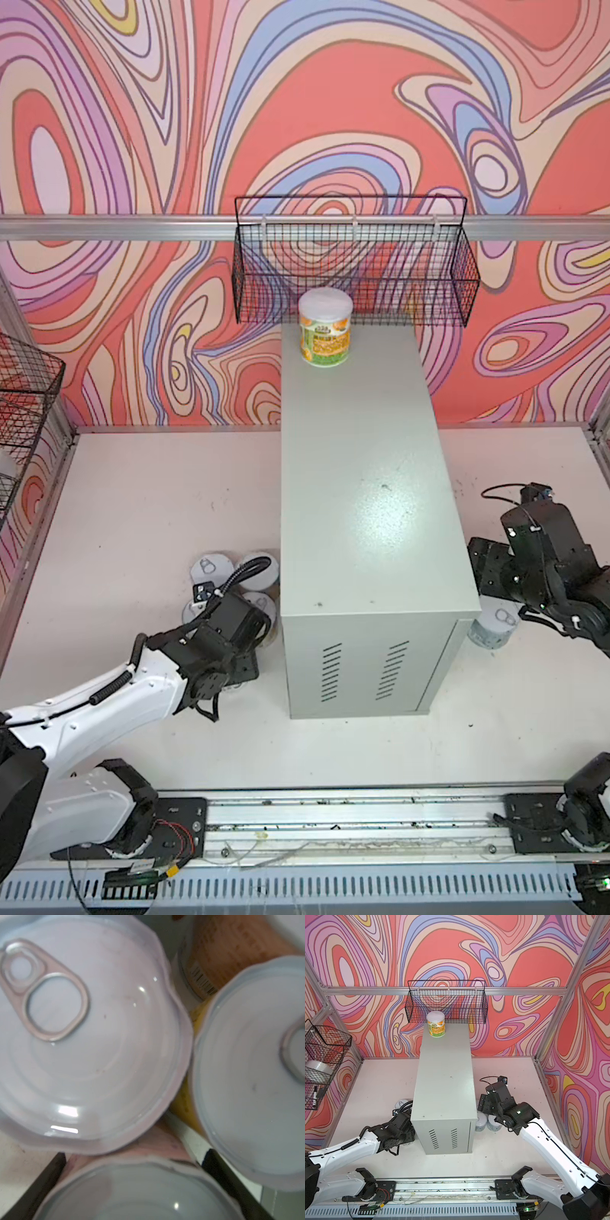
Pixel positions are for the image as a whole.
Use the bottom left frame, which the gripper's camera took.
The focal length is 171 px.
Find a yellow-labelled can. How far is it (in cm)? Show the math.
Pixel: (280, 1073)
Edge pixels: (271, 960), (271, 1187)
Size in pixels = 1187 − 960 = 227 px
Actual size ≈ 7.4 cm
Depth = focal length × actual size ÷ size in pixels = 171 × 7.4 ÷ 227 = 5.6 cm
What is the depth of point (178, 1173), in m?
0.053
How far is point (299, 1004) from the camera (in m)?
0.060
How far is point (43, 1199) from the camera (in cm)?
6.0
